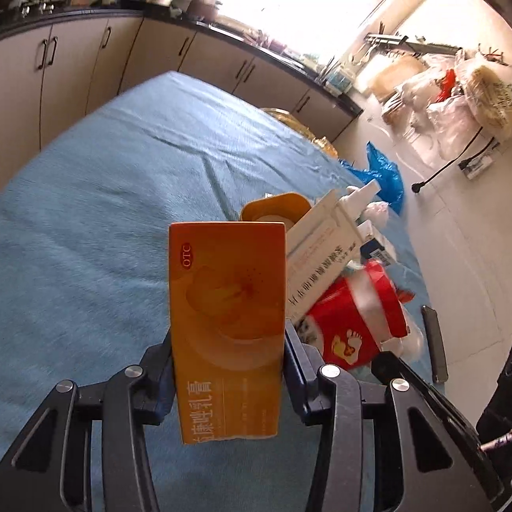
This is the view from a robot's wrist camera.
[INFO] the upright orange medicine box at (228,299) width across: 1.8 inches.
[INFO] real distance the upright orange medicine box at (228,299) to the white carton at (321,252): 3.7 inches.
[INFO] greater camera distance (the blue tablecloth at (77,255), the upright orange medicine box at (228,299)): The blue tablecloth.
